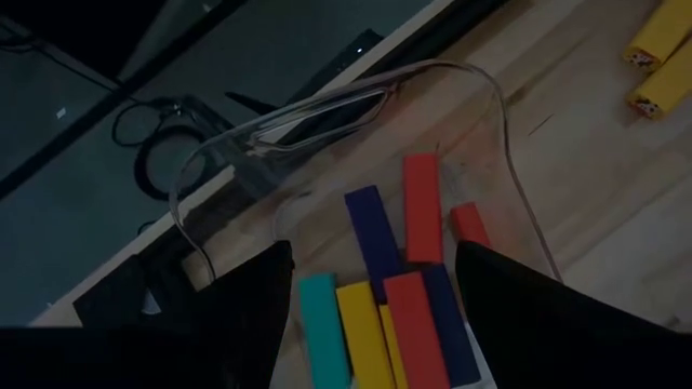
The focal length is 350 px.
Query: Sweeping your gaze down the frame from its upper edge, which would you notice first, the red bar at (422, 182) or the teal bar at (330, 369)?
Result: The red bar.
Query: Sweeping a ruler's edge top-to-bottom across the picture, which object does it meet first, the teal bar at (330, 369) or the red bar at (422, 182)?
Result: The red bar.
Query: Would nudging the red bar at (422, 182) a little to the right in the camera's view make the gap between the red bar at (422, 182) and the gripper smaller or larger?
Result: Larger.
